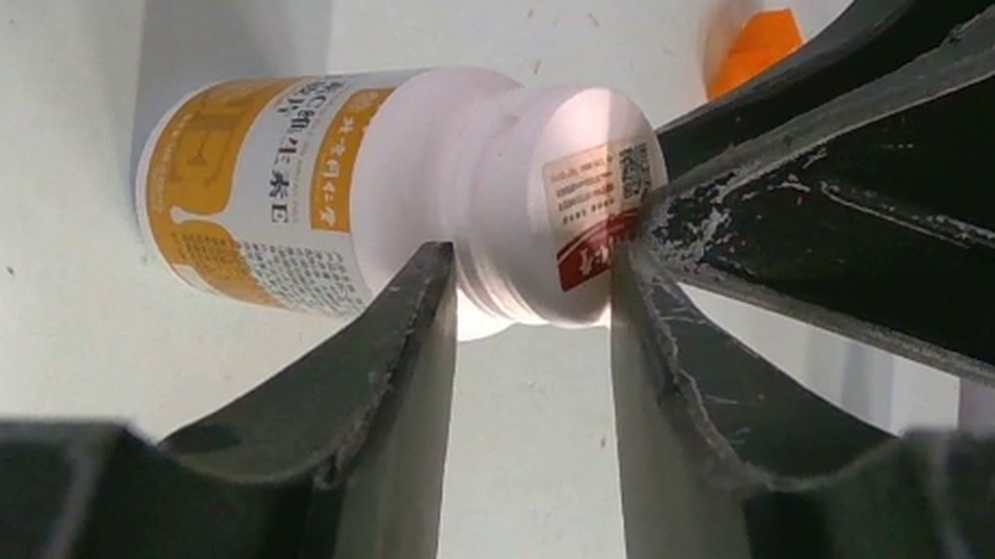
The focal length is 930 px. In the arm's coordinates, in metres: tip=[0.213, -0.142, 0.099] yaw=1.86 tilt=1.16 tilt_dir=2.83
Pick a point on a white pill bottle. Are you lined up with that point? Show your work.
White pill bottle: at (273, 188)
Spot straight below the gripper: (536, 264)
Gap right in the image: about -0.014 m
Gap up in the image: about 0.012 m
Image right, in the arm's axes = (cos(yaw), sin(yaw)) = (cos(1.86), sin(1.86)) = (-0.285, 0.958)
Image up, in the arm's axes = (-sin(yaw), cos(yaw)) = (-0.958, -0.285)
Move = gap right * image right + gap up * image up = -0.014 * (-0.285, 0.958) + 0.012 * (-0.958, -0.285) = (-0.008, -0.017) m
Target = tip + move = (0.213, -0.142) + (-0.008, -0.017) = (0.205, -0.159) m
Distance to move = sqrt((-0.008)^2 + (-0.017)^2) = 0.019 m
Lined up (within 0.02 m)? 0.019 < 0.02, so yes
